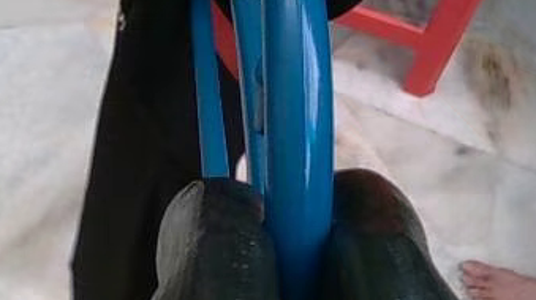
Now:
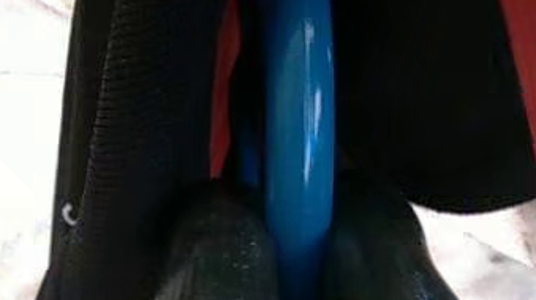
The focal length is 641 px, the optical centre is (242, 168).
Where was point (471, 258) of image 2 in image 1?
[437, 153]
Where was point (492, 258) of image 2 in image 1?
[457, 151]
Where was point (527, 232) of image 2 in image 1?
[489, 122]
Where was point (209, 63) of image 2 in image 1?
moved
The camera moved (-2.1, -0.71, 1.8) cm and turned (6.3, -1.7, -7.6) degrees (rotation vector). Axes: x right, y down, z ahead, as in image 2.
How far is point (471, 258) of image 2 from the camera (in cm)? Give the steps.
Same point in image 1: (437, 153)
Lens distortion: small
Corrected for the turn = (437, 153) rotated by (-6.3, 1.7, 7.6) degrees = (455, 251)
Shift in x = 455 − 471 = -16 px
Pixels from centre = 455 − 242 = 213 px
Depth = (focal length × move right − pixels from centre × move ahead) ÷ shift = (641 × (-2.1) − 213 × 1.8) ÷ (-16) = (-1346.1 − 383.4) ÷ (-16) = -1729.5 ÷ (-16) = 108.1 cm
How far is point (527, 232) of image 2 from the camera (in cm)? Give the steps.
Same point in image 1: (489, 122)
Lens distortion: small
Corrected for the turn = (489, 122) rotated by (-6.3, 1.7, 7.6) degrees = (511, 227)
Shift in x = 511 − 527 = -16 px
Pixels from centre = 511 − 242 = 269 px
Depth = (focal length × move right − pixels from centre × move ahead) ÷ shift = (641 × (-2.1) − 269 × 1.8) ÷ (-16) = (-1346.1 − 484.2) ÷ (-16) = -1830.3 ÷ (-16) = 114.4 cm
